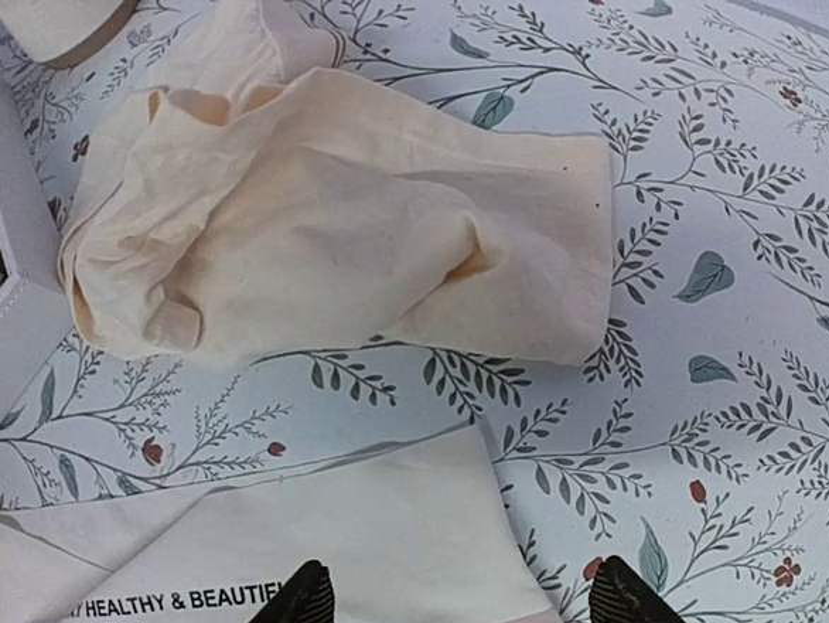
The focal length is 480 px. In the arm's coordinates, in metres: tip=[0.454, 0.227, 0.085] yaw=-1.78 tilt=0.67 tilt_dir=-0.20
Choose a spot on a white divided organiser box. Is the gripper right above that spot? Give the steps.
White divided organiser box: pixel (36, 319)
Going straight down, the gripper lands at: (462, 530)
Error right in the image ~ -0.185 m
Error up in the image ~ 0.077 m
Image right, in the arm's axes = (cos(yaw), sin(yaw)) = (cos(-1.78), sin(-1.78)) = (-0.208, -0.978)
Image up, in the arm's axes = (-sin(yaw), cos(yaw)) = (0.978, -0.208)
Move = error right * image right + error up * image up = -0.185 * (-0.208, -0.978) + 0.077 * (0.978, -0.208) = (0.114, 0.165) m
Goal = tip + move = (0.454, 0.227) + (0.114, 0.165) = (0.568, 0.392) m
Distance to move = sqrt(0.114**2 + 0.165**2) = 0.201 m
Lined up (within 0.02 m)? 0.201 >= 0.02, so no
